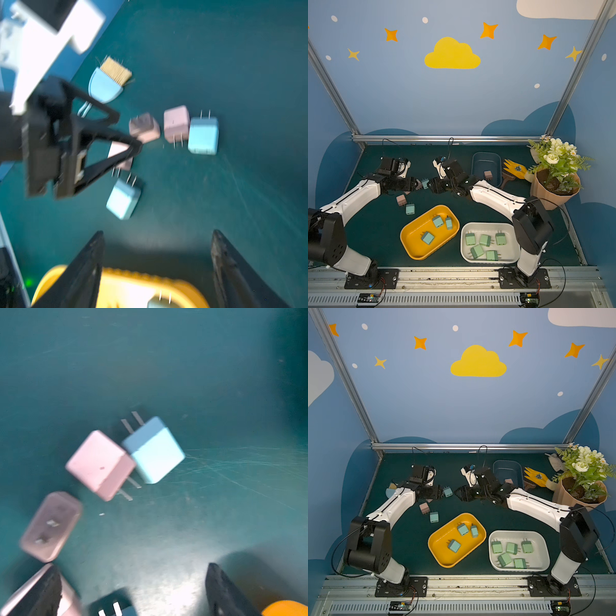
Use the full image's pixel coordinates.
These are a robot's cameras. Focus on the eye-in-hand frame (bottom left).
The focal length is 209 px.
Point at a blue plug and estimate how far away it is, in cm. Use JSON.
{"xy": [154, 450], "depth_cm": 18.0}
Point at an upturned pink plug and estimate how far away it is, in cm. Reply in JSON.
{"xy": [50, 525], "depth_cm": 14.5}
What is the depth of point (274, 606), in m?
0.204
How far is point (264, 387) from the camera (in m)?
0.238
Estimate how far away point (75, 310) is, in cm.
20.8
